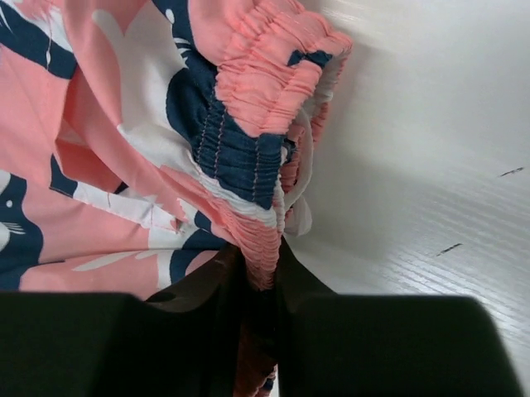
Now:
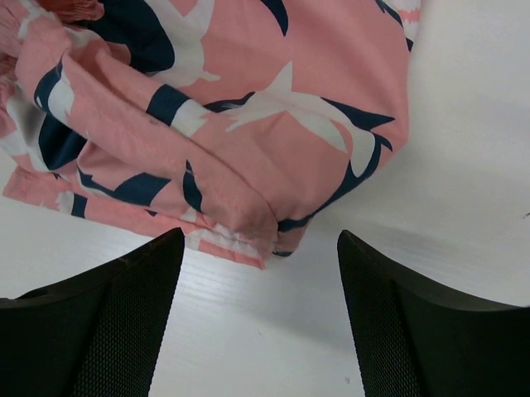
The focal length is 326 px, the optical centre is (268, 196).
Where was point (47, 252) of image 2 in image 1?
out of view
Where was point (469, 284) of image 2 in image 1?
hidden
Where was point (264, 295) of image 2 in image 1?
hidden
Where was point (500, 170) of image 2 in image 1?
[400, 183]
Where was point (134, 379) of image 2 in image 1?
on the gripper
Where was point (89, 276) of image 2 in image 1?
on the gripper
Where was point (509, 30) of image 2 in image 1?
out of view
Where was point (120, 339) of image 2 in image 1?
on the gripper
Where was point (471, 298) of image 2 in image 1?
on the gripper
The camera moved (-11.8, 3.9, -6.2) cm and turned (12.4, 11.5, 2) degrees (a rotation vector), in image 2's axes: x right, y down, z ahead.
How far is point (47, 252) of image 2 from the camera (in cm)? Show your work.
In image 1: out of view, so can't triangulate
Depth ≈ 23.8 cm
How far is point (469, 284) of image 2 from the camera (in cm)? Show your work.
In image 1: hidden, so can't triangulate
Depth ≈ 21.1 cm
